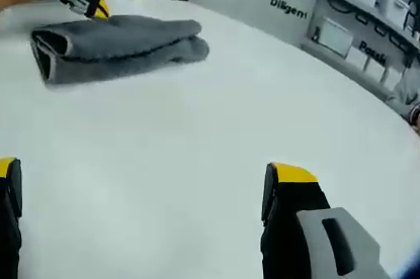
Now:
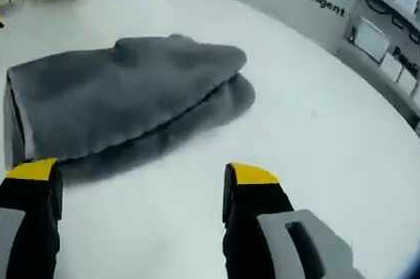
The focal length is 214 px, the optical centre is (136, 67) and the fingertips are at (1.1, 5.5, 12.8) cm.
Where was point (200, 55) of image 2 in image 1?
[167, 24]
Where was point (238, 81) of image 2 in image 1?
[195, 41]
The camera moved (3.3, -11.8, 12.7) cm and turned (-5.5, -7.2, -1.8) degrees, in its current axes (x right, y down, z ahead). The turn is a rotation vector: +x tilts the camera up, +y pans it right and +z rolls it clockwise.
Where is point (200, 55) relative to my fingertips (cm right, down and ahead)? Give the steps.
In image 1: (167, 24)
Lens distortion: small
With the camera's turn undone = (167, 24) rotated by (5.5, 7.2, 1.8) degrees = (198, 2)
Parallax in y = 2 - 55 = -53 px
Pixels from centre = 2 - 67 = -65 px
Depth = (focal length · move down - pixels from centre · move ahead) / parallax = (214 · (-11.8) - (-65) · 12.7) / (-53) = (-2525.2 - (-825.5)) / (-53) = -1699.7 / (-53) = 32.1 cm
Right of the camera ≈ 9.9 cm
Down from the camera ≈ -1.9 cm
From the fingertips = (right, down, depth) - fingertips = (9.9, -1.9, 32.1) - (1.1, 5.5, 12.8) = (8.8, -7.4, 19.3) cm
Between the fingers? no
